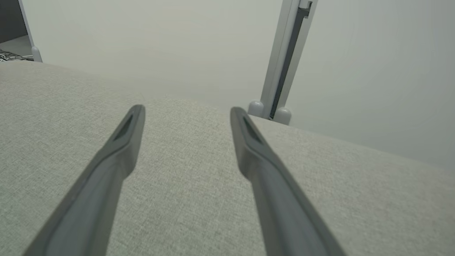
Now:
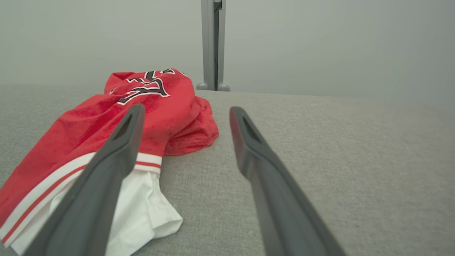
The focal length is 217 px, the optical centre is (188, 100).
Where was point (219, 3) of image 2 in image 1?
[306, 10]
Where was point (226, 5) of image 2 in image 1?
[314, 14]
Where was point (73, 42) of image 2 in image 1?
[122, 28]
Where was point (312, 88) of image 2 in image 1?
[402, 139]
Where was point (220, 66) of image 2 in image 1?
[285, 87]
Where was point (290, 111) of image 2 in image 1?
[421, 197]
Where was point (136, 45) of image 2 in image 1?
[190, 44]
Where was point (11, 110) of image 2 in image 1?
[35, 102]
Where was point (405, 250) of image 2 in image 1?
out of view
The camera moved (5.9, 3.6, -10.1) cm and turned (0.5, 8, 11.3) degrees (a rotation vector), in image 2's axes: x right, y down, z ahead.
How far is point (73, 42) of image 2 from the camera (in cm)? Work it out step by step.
Match in image 1: (122, 28)
Lens distortion: small
Without the rotation = (122, 28) rotated by (-0.5, -8, -11.3) degrees = (74, 44)
Parallax in y = 44 - 42 = 2 px, too small to triangulate
Depth by eye ≈ 74.2 cm
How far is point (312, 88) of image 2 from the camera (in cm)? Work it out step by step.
Match in image 1: (402, 139)
Lens distortion: too large to triangulate
Depth by eye ≈ 63.3 cm
